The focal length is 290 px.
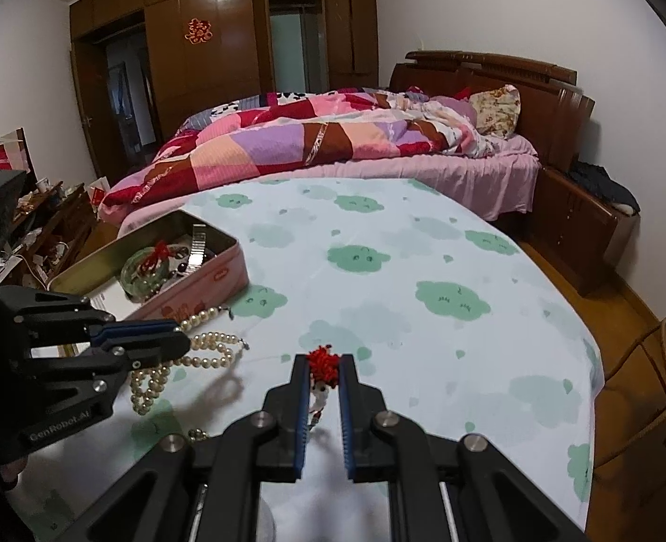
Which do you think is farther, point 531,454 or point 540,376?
point 540,376

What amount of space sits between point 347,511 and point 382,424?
103 mm

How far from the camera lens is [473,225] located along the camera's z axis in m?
0.34

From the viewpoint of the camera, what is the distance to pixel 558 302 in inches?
8.90

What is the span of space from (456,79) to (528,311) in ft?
7.05

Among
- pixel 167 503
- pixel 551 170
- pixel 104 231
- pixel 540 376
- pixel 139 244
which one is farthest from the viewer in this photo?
pixel 104 231

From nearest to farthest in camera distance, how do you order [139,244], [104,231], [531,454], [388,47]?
[531,454] < [139,244] < [104,231] < [388,47]

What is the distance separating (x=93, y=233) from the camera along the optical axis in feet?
5.57

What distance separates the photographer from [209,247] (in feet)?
1.03

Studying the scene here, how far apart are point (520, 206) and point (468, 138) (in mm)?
465

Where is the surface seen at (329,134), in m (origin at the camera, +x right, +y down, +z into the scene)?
(-0.008, -0.495, 0.972)

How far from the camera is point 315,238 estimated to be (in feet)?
1.10

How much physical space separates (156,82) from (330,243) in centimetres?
329.4

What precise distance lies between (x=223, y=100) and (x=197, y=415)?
10.934 ft

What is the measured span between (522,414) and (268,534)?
17.7 cm

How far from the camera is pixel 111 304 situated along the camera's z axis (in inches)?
9.70

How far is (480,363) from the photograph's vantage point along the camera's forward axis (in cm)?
19.0

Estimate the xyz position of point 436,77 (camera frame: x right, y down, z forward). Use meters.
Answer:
(0.833, -1.550, 1.834)

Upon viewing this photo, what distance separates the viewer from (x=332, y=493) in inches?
5.03

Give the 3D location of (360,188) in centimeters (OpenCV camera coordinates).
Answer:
(4.3, -12.5, 42.5)

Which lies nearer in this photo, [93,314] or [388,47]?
[93,314]

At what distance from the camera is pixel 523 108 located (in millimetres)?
1200

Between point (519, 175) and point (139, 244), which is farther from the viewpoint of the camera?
point (519, 175)
